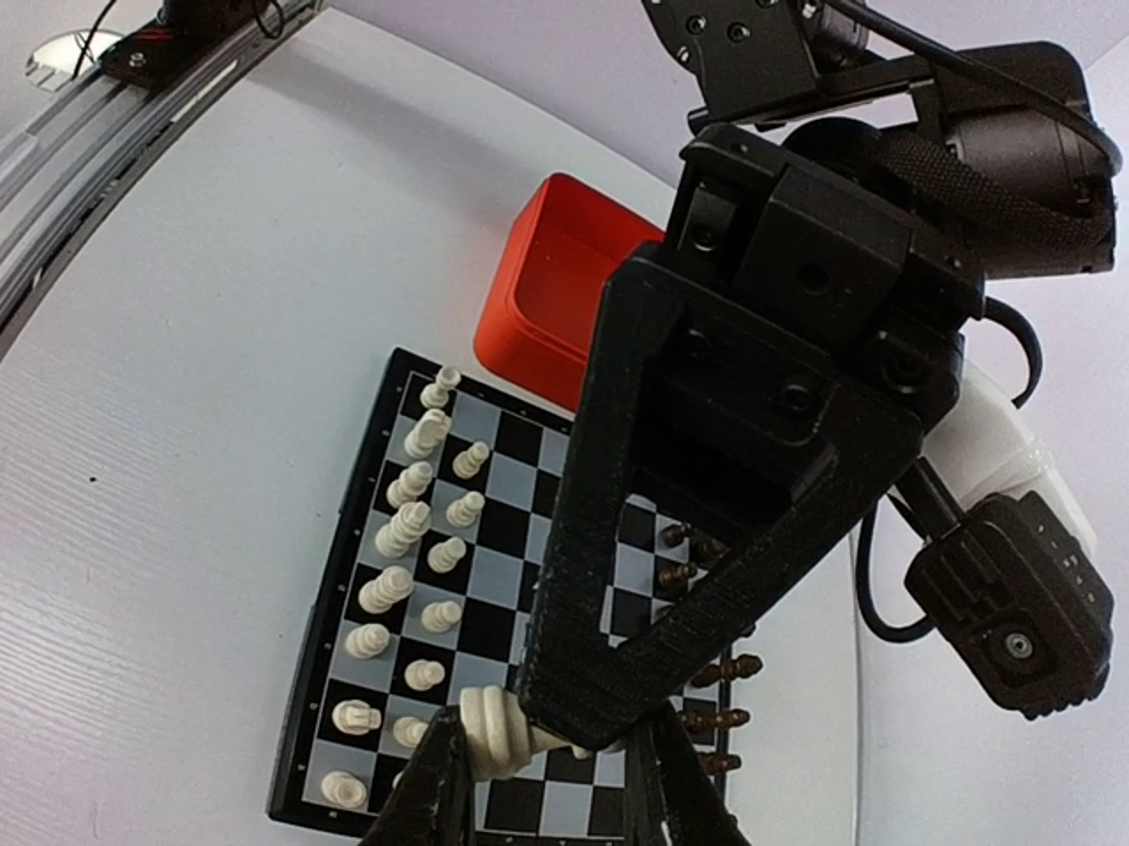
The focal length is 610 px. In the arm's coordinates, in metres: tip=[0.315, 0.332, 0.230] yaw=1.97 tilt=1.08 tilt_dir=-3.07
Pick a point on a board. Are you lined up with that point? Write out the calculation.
Board: pixel (567, 801)
Going straight down, the gripper lands at: (547, 732)
Offset right in the image ≈ -0.012 m, after correcting for the viewing angle (in raw pixels, the point is right of the landing spot)
Offset up in the image ≈ -0.010 m
Image right, in the arm's axes = (cos(yaw), sin(yaw)) = (cos(1.97), sin(1.97)) = (-0.389, 0.921)
Image up, in the arm's axes = (-sin(yaw), cos(yaw)) = (-0.921, -0.389)
Move = offset right * image right + offset up * image up = -0.012 * (-0.389, 0.921) + (-0.010) * (-0.921, -0.389) = (0.014, -0.007) m
Goal = tip + move = (0.315, 0.332) + (0.014, -0.007) = (0.329, 0.325) m
Length of the move = sqrt(0.014^2 + (-0.007)^2) = 0.016 m
Lined up (within 0.02 m)? 0.016 < 0.02, so yes
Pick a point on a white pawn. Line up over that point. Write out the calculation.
White pawn: pixel (468, 506)
Going straight down, the gripper lands at: (547, 732)
Offset right in the image ≈ 0.065 m, after correcting for the viewing angle (in raw pixels, the point is left of the landing spot)
Offset up in the image ≈ 0.122 m
Image right, in the arm's axes = (cos(yaw), sin(yaw)) = (cos(1.97), sin(1.97)) = (-0.389, 0.921)
Image up, in the arm's axes = (-sin(yaw), cos(yaw)) = (-0.921, -0.389)
Move = offset right * image right + offset up * image up = 0.065 * (-0.389, 0.921) + 0.122 * (-0.921, -0.389) = (-0.138, 0.012) m
Goal = tip + move = (0.315, 0.332) + (-0.138, 0.012) = (0.177, 0.344) m
Length of the move = sqrt((-0.138)^2 + 0.012^2) = 0.139 m
Lined up already (within 0.02 m)? 0.139 >= 0.02, so no
